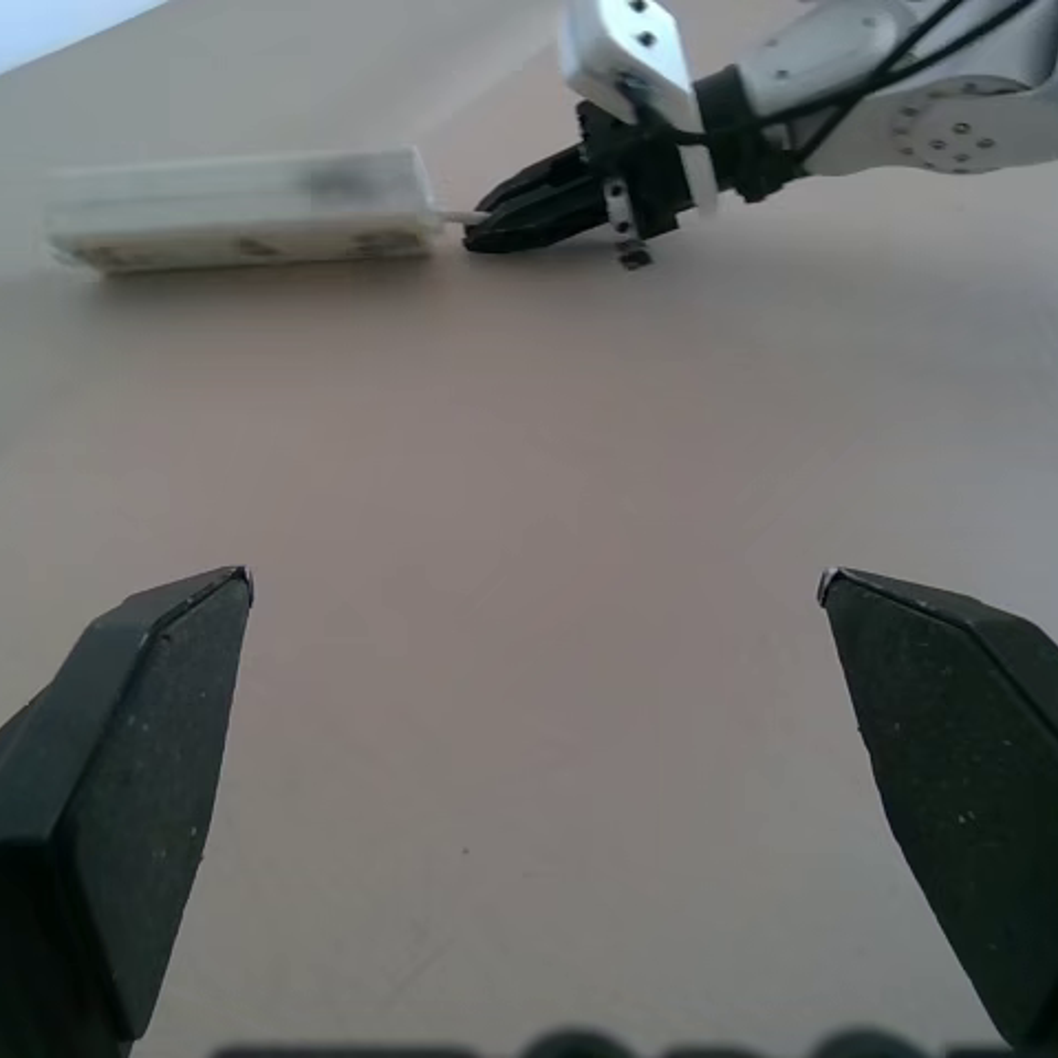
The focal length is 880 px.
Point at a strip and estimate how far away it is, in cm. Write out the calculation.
Pixel: (243, 210)
Endpoints: (44, 223), (434, 200)
Size in pixels = sqrt((434 - 44)^2 + (223 - 200)^2) = 391 px
Real size ≈ 19.2 cm
Depth = focal length * real size / size in pixels = 880 * 19.2 / 391 = 43.2 cm
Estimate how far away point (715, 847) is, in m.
0.22
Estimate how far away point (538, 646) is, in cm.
26.8
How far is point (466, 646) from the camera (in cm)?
27.0
